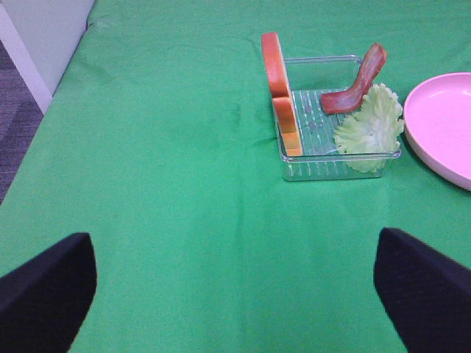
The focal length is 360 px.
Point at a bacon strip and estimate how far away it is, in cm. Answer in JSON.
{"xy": [346, 101], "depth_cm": 52.4}
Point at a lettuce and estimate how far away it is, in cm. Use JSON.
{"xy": [370, 130], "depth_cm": 46.9}
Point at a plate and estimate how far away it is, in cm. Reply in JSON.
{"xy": [437, 107], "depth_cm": 50.5}
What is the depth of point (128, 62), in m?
0.612
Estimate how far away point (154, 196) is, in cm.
43.1
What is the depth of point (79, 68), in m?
0.603
